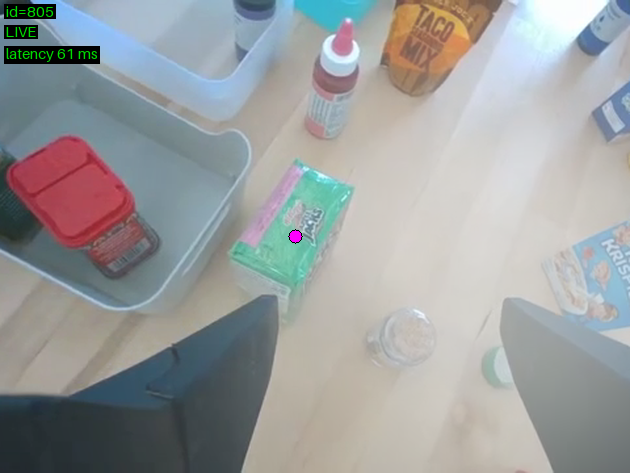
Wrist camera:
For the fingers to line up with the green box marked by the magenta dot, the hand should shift 3.9 centimeters to the left.
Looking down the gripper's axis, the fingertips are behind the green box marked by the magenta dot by 11.5 centimeters.
